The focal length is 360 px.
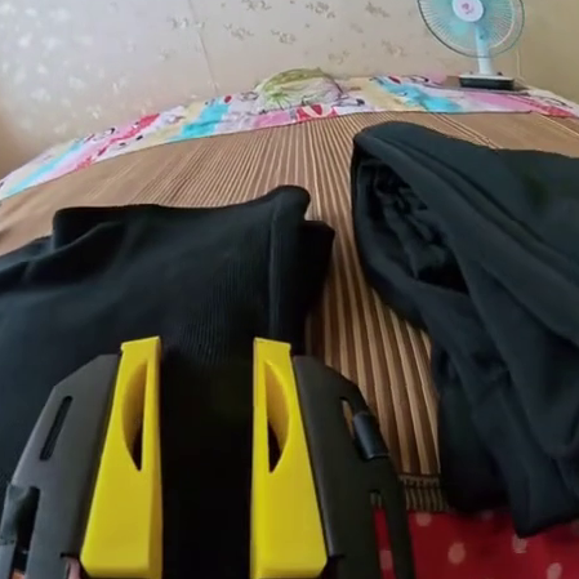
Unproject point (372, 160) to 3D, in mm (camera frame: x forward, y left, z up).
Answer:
(319, -76, 115)

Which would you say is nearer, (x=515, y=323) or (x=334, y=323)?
(x=515, y=323)

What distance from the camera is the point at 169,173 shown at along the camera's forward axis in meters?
0.647

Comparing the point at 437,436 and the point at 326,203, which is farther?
the point at 326,203

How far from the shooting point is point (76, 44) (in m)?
1.424

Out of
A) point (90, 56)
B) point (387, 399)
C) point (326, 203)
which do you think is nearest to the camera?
point (387, 399)

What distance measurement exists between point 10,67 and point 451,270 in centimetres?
235.5

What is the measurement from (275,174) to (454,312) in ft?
1.423

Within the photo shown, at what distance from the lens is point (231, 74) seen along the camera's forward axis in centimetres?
156.0

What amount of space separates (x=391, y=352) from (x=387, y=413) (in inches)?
1.73

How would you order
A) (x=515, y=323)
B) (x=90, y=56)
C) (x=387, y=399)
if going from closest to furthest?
(x=515, y=323)
(x=387, y=399)
(x=90, y=56)

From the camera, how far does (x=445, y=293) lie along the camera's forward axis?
15.5cm

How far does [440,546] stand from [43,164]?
5.873ft

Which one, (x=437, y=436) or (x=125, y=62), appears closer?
(x=437, y=436)

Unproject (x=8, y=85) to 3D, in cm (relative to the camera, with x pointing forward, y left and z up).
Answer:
(147.6, 145.9, 125.2)

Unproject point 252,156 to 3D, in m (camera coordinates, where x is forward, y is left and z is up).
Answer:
(0.647, 0.060, 0.243)

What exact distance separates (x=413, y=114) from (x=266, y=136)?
14.33 inches

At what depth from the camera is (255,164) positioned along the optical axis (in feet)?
1.973

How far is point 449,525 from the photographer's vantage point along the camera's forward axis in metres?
0.123

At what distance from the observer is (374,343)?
8.49 inches

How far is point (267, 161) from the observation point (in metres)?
0.599

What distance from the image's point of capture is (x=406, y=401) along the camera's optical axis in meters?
0.177

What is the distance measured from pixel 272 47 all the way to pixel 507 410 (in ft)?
5.865
